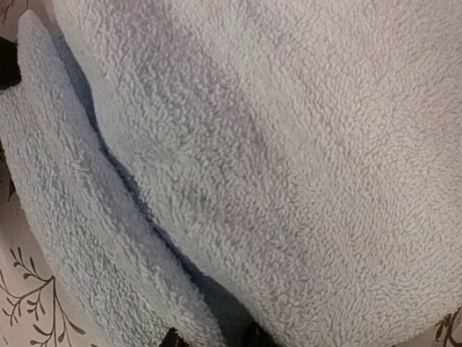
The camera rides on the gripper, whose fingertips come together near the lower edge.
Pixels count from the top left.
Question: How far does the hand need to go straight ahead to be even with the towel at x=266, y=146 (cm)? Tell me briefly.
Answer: Approximately 1.9 centimetres.

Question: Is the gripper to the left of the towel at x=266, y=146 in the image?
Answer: yes

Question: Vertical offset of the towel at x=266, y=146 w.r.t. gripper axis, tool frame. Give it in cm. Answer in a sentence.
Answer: I'd say 6.1 centimetres up.

